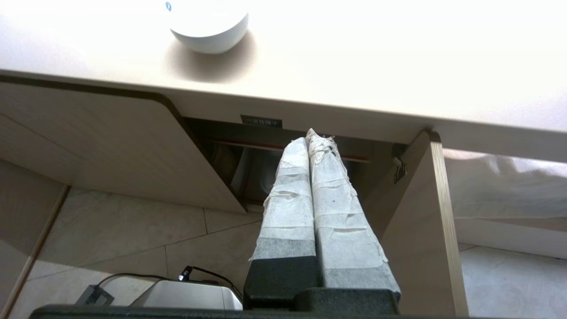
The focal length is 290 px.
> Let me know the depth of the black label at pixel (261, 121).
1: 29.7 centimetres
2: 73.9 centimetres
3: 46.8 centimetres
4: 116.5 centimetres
3
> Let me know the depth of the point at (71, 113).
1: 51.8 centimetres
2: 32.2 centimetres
1
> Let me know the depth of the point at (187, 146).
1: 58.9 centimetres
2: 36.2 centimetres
1
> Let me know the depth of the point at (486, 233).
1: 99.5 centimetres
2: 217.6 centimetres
1
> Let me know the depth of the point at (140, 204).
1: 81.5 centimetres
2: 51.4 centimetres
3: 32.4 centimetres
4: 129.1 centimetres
4
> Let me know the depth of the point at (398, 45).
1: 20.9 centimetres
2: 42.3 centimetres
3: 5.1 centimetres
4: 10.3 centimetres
2
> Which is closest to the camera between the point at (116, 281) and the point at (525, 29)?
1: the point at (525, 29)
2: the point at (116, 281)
1
